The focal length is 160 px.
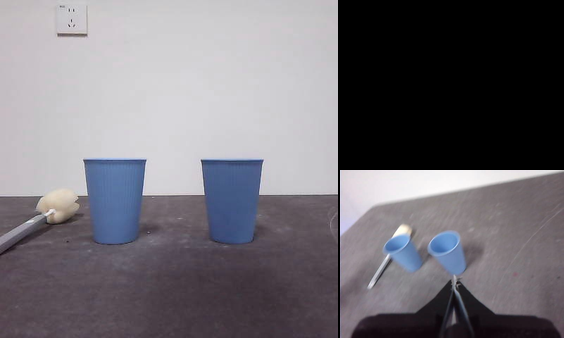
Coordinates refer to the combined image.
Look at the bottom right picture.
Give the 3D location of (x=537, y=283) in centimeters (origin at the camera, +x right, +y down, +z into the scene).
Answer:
(18.5, 6.7, 35.8)

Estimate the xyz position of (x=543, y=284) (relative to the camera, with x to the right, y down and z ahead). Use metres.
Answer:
(0.197, 0.069, 0.351)

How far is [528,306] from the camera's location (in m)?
0.332

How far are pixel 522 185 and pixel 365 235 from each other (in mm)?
759

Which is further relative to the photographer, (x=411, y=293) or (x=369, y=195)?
(x=369, y=195)

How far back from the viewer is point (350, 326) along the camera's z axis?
0.442 metres

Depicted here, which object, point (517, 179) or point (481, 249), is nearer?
point (481, 249)

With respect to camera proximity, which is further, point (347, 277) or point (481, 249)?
point (347, 277)

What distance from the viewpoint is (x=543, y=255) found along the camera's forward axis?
1.307 feet

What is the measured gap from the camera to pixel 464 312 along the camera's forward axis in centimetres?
8.4

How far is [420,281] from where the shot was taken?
1.554 feet

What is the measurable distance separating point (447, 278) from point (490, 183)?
0.531 m

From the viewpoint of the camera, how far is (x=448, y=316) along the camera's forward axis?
3.75 inches

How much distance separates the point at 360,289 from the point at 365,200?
0.747 m

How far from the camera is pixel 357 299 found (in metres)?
0.506

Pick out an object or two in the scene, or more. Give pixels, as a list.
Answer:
- cup (447, 251)

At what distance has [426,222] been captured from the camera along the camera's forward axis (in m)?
0.693

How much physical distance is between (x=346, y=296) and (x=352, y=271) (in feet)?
0.417
